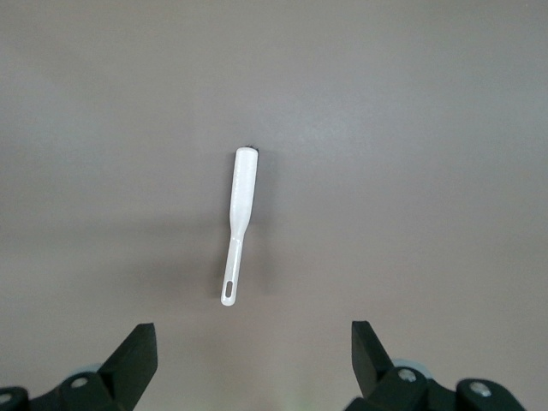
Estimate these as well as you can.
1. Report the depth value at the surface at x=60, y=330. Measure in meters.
0.659
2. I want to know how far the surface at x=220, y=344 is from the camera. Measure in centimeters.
67.0
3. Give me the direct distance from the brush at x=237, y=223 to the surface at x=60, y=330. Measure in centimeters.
43.1
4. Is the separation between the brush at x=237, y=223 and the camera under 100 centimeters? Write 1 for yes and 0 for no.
1
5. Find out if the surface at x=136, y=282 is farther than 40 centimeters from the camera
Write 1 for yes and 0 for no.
1
